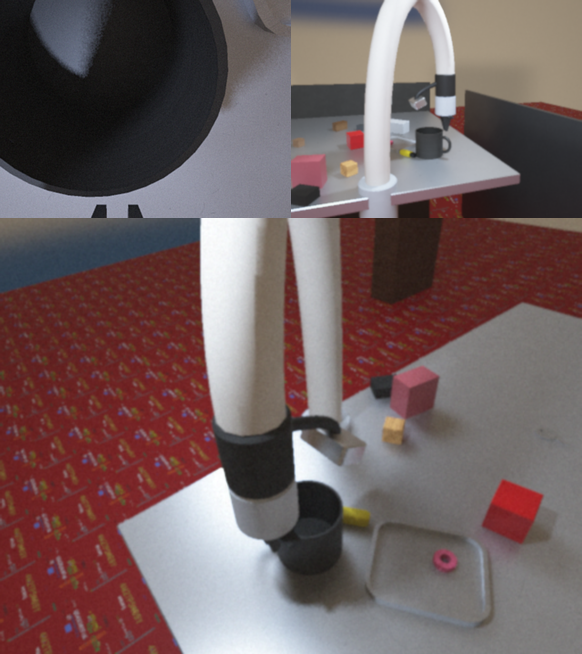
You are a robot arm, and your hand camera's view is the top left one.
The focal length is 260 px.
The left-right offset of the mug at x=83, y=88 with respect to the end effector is 2.1cm left.
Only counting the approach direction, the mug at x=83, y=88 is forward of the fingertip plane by 6.5cm.
